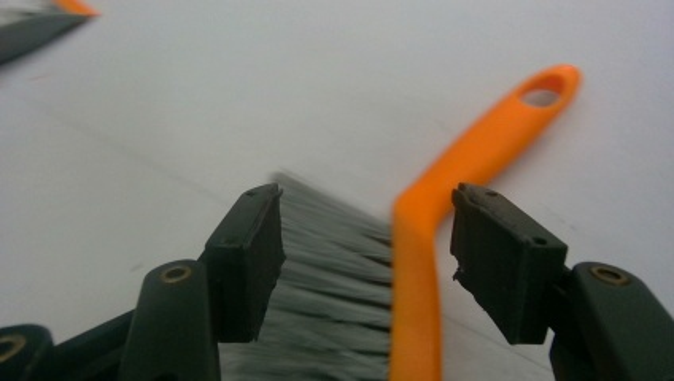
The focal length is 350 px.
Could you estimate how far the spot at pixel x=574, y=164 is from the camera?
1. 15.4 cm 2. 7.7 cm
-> 1
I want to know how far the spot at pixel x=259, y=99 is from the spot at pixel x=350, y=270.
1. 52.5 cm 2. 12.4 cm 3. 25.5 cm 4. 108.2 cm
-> 2
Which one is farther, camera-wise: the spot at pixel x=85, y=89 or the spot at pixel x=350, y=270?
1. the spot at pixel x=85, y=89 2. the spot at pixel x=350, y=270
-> 1
